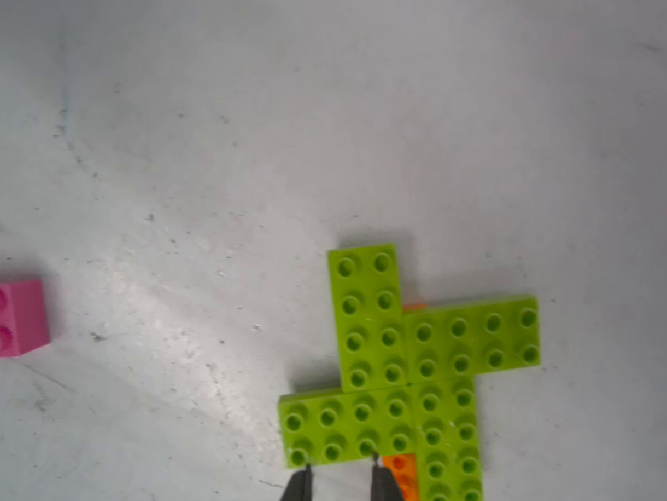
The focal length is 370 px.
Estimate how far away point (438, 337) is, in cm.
17.1
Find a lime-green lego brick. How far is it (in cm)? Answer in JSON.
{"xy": [364, 276], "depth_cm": 16.8}
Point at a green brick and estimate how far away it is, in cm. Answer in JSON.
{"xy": [445, 401], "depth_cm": 17.5}
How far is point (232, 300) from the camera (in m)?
0.19
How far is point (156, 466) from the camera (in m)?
0.20
